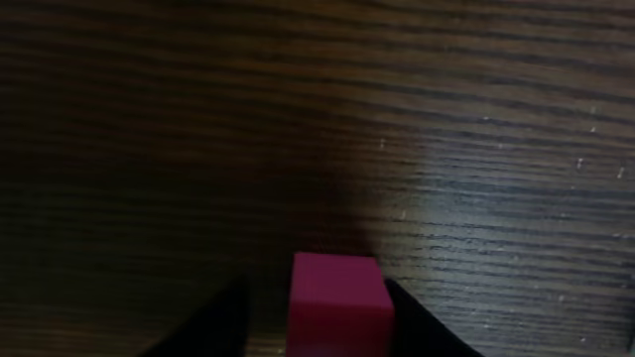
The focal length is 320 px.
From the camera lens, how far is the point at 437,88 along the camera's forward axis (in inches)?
3.62

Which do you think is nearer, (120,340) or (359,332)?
(359,332)

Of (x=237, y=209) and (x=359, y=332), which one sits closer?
(x=359, y=332)

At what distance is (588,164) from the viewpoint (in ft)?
0.31

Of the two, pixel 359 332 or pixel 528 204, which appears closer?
pixel 359 332

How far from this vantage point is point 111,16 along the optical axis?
0.09 meters

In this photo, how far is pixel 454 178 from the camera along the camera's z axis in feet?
0.32

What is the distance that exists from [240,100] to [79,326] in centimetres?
9.5

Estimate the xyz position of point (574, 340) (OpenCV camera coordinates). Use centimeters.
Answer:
(8.9, 5.4, 10.7)

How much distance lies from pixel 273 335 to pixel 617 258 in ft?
0.37

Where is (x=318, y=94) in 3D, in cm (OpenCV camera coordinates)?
(0.2, -2.4, 9.3)

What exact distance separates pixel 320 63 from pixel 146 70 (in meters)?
0.05

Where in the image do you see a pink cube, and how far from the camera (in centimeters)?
(337, 303), 7.5 centimeters

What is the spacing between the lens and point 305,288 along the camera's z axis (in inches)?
3.20

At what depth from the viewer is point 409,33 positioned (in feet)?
0.29

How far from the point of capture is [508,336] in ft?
0.35

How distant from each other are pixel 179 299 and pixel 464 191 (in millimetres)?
98

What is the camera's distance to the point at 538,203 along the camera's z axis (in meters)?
0.10
